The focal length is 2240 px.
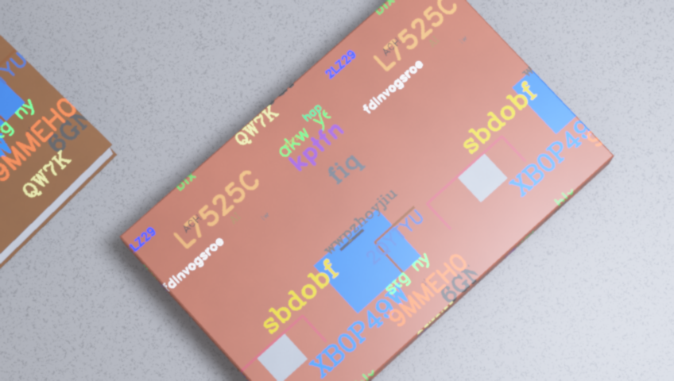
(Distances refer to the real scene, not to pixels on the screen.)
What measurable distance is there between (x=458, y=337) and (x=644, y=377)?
10.6 cm

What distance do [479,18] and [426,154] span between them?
8.4 centimetres

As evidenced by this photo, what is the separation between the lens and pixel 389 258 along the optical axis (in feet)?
4.052

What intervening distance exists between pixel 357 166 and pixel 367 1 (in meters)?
0.105

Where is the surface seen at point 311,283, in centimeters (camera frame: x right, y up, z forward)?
(-1.4, -5.1, 123.3)

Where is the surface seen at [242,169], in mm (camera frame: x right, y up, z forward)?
(-52, 12, 1244)

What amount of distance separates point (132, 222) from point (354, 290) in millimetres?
135

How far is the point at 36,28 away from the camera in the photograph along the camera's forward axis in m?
1.286

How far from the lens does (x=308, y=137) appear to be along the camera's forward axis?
49.12 inches

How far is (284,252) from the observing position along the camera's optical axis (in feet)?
4.054

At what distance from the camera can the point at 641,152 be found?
1.272 metres

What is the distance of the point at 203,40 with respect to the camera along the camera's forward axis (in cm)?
128.4

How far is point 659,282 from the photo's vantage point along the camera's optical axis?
1.258 metres

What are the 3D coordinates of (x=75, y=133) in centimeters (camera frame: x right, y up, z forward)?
(-14.5, 3.2, 124.5)

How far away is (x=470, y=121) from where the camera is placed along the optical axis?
1249 millimetres

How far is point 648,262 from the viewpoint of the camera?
126.0 centimetres

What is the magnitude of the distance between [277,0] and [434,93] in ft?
0.362

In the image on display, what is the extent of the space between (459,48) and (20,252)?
27.2 centimetres
